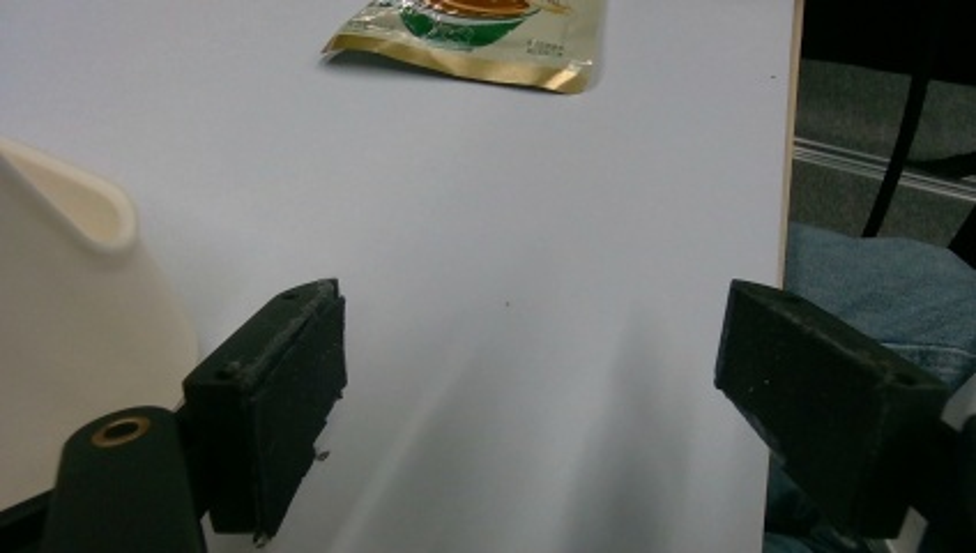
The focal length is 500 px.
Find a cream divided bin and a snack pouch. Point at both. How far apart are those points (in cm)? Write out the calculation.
Cream divided bin: at (100, 353), depth ≈ 9.7 cm
Snack pouch: at (500, 40), depth ≈ 22.7 cm
Difference in the image plane ≈ 14.7 cm
Depth difference = 22.7 − 9.7 = 13.0 cm
Straight-line distance = √(difference in the image plane² + depth difference²) = √(14.7² + 13.0²) = 19.6 cm
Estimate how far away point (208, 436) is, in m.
0.065
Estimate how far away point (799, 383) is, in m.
0.077
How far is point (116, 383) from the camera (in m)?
0.103
